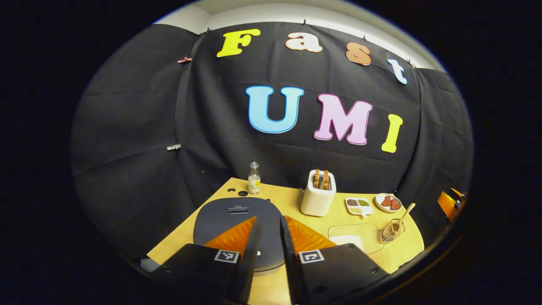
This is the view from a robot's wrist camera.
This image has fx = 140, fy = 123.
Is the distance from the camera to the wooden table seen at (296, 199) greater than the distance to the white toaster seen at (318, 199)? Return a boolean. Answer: True
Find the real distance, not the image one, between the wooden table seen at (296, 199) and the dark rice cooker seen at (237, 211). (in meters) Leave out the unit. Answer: 0.436
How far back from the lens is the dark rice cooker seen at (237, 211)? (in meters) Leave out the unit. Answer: 0.314
